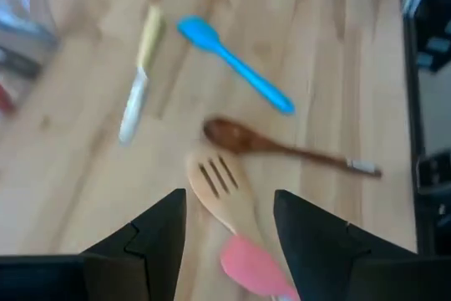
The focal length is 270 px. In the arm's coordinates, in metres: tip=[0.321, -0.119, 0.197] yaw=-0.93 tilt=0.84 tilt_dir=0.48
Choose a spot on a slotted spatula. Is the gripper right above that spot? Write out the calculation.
Slotted spatula: at (220, 186)
Where the gripper would land: (185, 255)
Error right in the picture: about 0.035 m
Error up in the picture: about 0.071 m
Picture right, in the arm's axes = (cos(yaw), sin(yaw)) = (cos(-0.93), sin(-0.93)) = (0.598, -0.802)
Picture up, in the arm's axes = (-sin(yaw), cos(yaw)) = (0.802, 0.598)
Move = error right * picture right + error up * picture up = 0.035 * (0.598, -0.802) + 0.071 * (0.802, 0.598) = (0.078, 0.014) m
Goal = tip + move = (0.321, -0.119) + (0.078, 0.014) = (0.399, -0.105) m
Length of the move = sqrt(0.078^2 + 0.014^2) = 0.079 m
Lined up (within 0.02 m)? 0.079 >= 0.02, so no
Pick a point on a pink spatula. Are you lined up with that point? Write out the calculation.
Pink spatula: at (253, 267)
Where the gripper would land: (185, 255)
Error right in the picture: about 0.063 m
Error up in the picture: about -0.012 m
Picture right, in the arm's axes = (cos(yaw), sin(yaw)) = (cos(-0.93), sin(-0.93)) = (0.598, -0.802)
Picture up, in the arm's axes = (-sin(yaw), cos(yaw)) = (0.802, 0.598)
Move = error right * picture right + error up * picture up = 0.063 * (0.598, -0.802) + (-0.012) * (0.802, 0.598) = (0.028, -0.058) m
Goal = tip + move = (0.321, -0.119) + (0.028, -0.058) = (0.349, -0.177) m
Length of the move = sqrt(0.028^2 + (-0.058)^2) = 0.064 m
Lined up (within 0.02 m)? 0.064 >= 0.02, so no
